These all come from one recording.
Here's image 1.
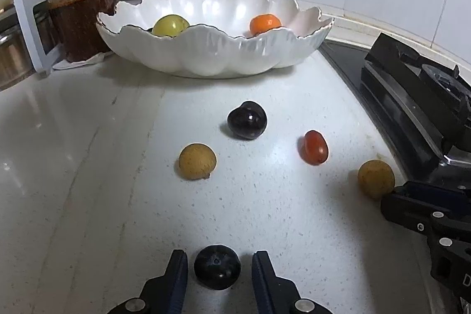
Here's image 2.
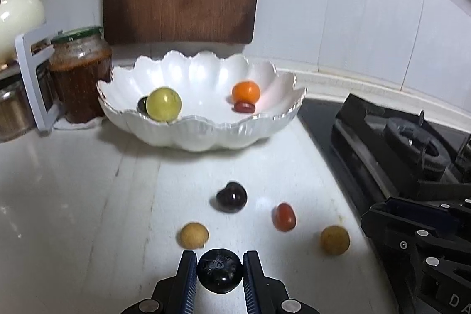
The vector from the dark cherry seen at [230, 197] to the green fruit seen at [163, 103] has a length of 16.8 centimetres.
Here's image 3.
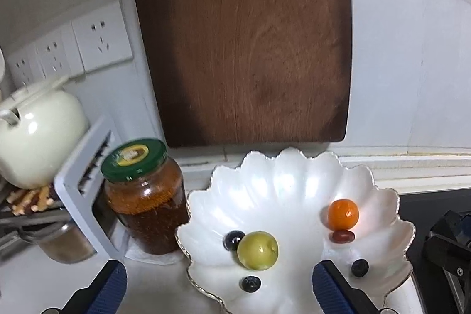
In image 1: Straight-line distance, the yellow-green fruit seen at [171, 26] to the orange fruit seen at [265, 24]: 12.7 centimetres.
